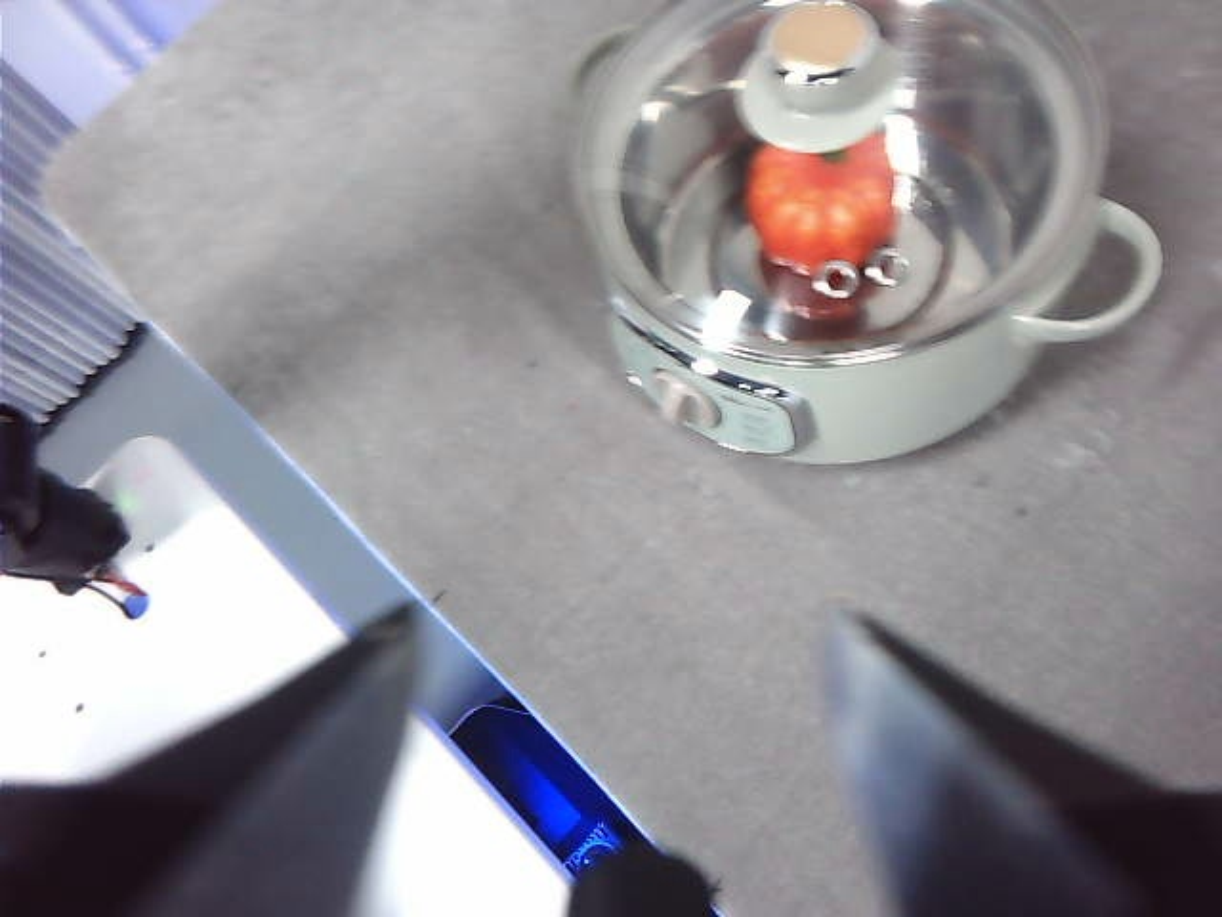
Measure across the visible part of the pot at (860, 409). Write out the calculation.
Real size: about 24.9 cm
Edge pixels: (587, 233), (1154, 233)
Apparent size = 1154 - 587 = 567 px
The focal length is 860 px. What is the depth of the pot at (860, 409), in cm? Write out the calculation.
Distance = focal length * real size / apparent size = 860 * 24.9 / 567 = 37.8 cm
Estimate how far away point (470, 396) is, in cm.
55.3
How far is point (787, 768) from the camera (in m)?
0.434
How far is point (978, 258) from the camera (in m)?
0.479
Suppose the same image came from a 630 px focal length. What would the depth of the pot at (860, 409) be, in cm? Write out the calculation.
Distance = focal length * real size / apparent size = 630 * 24.9 / 567 = 27.7 cm
